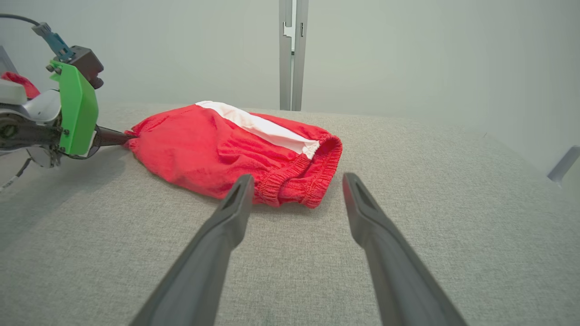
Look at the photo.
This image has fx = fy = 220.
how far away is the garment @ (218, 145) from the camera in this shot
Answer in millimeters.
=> Close to 270 mm.
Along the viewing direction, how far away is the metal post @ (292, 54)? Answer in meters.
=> Approximately 0.685 m.
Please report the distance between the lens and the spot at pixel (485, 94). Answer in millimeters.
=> About 699 mm.
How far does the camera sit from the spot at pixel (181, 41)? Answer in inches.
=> About 26.6 in from the camera.
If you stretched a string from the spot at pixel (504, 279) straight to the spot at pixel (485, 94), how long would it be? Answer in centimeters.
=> About 74.8 cm apart.
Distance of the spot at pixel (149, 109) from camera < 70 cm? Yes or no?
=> Yes.
